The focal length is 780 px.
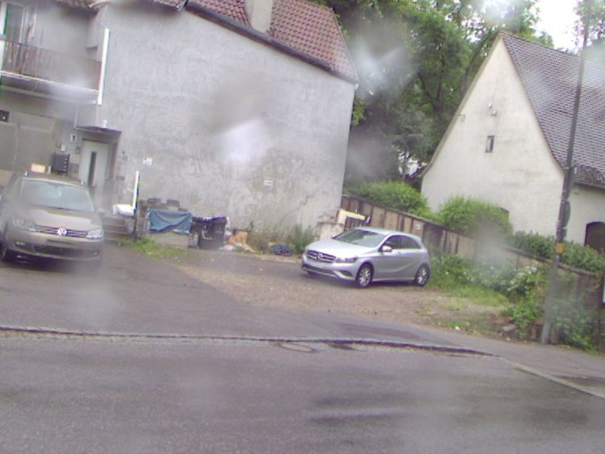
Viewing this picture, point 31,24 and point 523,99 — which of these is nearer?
point 31,24

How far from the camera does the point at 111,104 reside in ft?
79.4

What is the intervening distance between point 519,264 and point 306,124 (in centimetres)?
957

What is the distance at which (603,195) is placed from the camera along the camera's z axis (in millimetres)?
30493

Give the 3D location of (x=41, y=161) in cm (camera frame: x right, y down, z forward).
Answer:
(-821, -197, 2442)

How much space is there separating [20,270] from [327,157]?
50.5ft

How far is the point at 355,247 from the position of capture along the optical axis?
19788mm

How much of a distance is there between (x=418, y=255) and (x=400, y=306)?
3730 mm

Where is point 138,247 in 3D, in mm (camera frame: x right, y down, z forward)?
(-4671, 562, 22053)

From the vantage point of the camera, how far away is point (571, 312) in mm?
18444

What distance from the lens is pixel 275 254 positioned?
2609 centimetres

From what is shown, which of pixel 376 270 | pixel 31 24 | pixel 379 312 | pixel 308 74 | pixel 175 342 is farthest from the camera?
pixel 308 74

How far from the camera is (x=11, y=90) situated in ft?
78.0

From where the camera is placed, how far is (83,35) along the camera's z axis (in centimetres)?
2475

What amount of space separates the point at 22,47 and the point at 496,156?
64.2 feet

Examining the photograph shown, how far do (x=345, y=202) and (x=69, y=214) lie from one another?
18468 millimetres

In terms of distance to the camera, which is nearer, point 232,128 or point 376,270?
point 376,270

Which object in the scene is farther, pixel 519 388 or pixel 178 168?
pixel 178 168

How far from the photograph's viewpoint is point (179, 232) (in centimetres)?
2270

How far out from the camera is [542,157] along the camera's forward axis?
3088 centimetres

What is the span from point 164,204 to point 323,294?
9.18 metres

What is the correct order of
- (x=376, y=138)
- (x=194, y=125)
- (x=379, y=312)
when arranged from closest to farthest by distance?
(x=379, y=312), (x=194, y=125), (x=376, y=138)

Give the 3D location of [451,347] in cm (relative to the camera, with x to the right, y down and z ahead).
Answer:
(267, 208, 1405)
